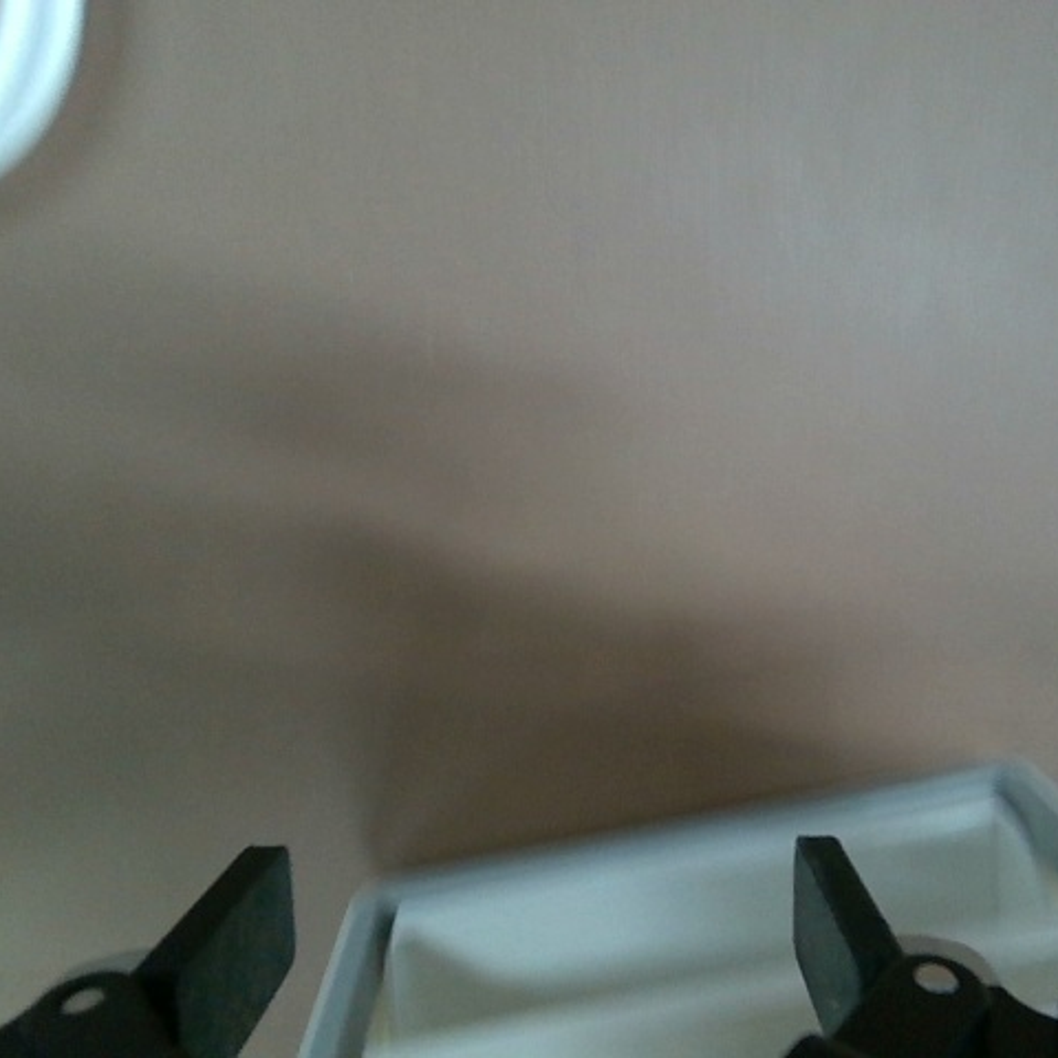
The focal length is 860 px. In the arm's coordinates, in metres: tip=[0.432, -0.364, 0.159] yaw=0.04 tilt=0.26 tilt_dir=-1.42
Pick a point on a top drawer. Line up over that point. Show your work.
Top drawer: pixel (706, 926)
Where the gripper would land: (559, 556)
Error right in the picture ≈ 0.053 m
Error up in the picture ≈ -0.150 m
Picture right, in the arm's axes = (cos(yaw), sin(yaw)) = (cos(0.04), sin(0.04)) = (0.999, 0.040)
Picture up, in the arm's axes = (-sin(yaw), cos(yaw)) = (-0.040, 0.999)
Move = error right * picture right + error up * picture up = 0.053 * (0.999, 0.040) + (-0.150) * (-0.040, 0.999) = (0.059, -0.148) m
New position = tip + move = (0.432, -0.364) + (0.059, -0.148) = (0.491, -0.512) m
Distance to move = sqrt(0.059^2 + (-0.148)^2) = 0.159 m
Lined up before moving (within 0.02 m)? 0.159 >= 0.02, so no
